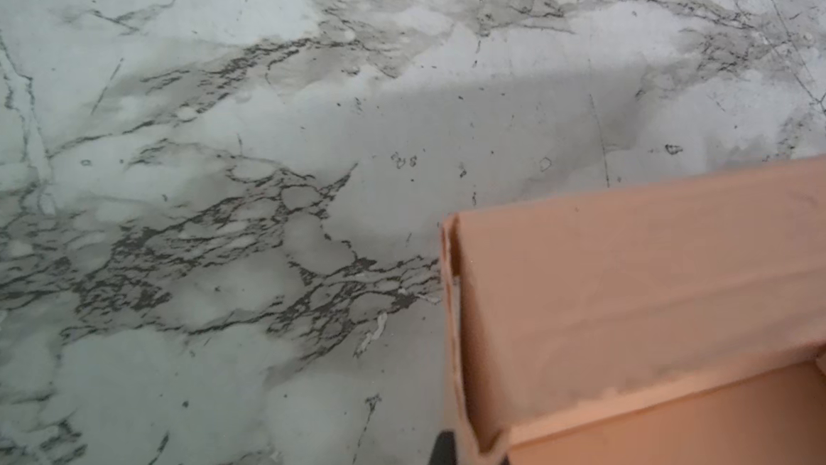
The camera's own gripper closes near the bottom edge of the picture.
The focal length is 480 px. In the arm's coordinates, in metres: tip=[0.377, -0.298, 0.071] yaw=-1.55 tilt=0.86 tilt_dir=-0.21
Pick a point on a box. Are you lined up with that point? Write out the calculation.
Box: at (659, 316)
Spot straight below the gripper: (407, 431)
Gap right in the picture ≈ 0.024 m
Gap up in the picture ≈ 0.023 m
Picture right, in the arm's axes = (cos(yaw), sin(yaw)) = (cos(-1.55), sin(-1.55)) = (0.021, -1.000)
Picture up, in the arm's axes = (-sin(yaw), cos(yaw)) = (1.000, 0.021)
Move = gap right × picture right + gap up × picture up = 0.024 × (0.021, -1.000) + 0.023 × (1.000, 0.021) = (0.024, -0.024) m
New position = tip + move = (0.377, -0.298) + (0.024, -0.024) = (0.401, -0.322) m
Distance to move = √(0.024² + (-0.024)²) = 0.034 m
Lined up (within 0.02 m)? 0.034 ≥ 0.02, so no
